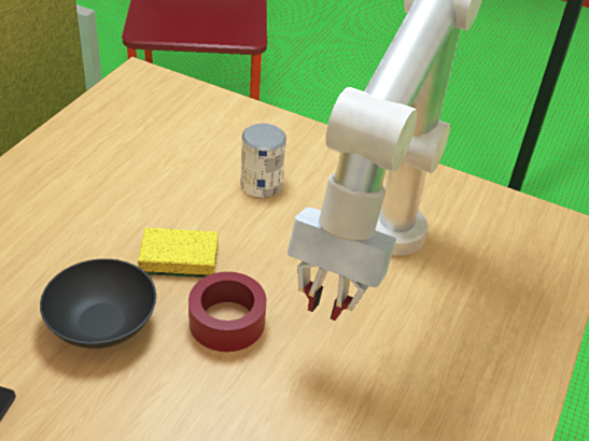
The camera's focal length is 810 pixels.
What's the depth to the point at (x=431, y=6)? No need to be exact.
Approximately 101 cm.
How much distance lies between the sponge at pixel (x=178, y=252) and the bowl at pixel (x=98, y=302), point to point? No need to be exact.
Approximately 14 cm.
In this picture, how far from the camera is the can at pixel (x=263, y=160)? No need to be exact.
Approximately 133 cm.
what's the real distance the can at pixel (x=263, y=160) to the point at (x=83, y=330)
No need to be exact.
Approximately 40 cm.
